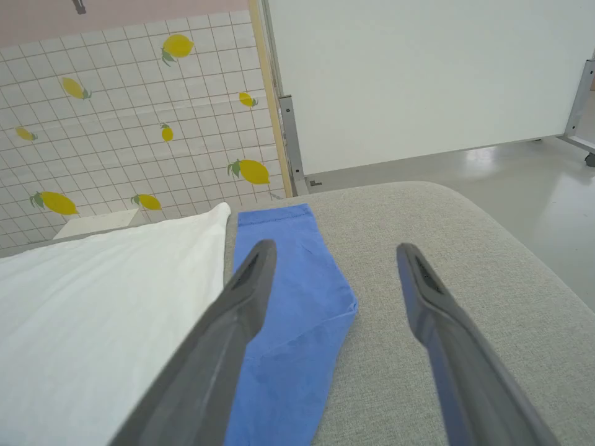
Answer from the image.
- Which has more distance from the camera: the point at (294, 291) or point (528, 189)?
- Point (528, 189)
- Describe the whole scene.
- Two dark gripper fingers reach over a grey, textured surface where a blue cloth and a white cloth lie side by side. Behind them stand a white panel and a grid-patterned board decorated with yellow lemons. A smooth grey floor shows on the right.
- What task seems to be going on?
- A gripper seems to be handling cloth items on a table, perhaps to fold or arrange them.
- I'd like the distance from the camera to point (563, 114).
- About 1134 millimeters
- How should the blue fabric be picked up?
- Pinch a single edge or corner gently between the fingertips and lift slowly so it doesn't bunch up.
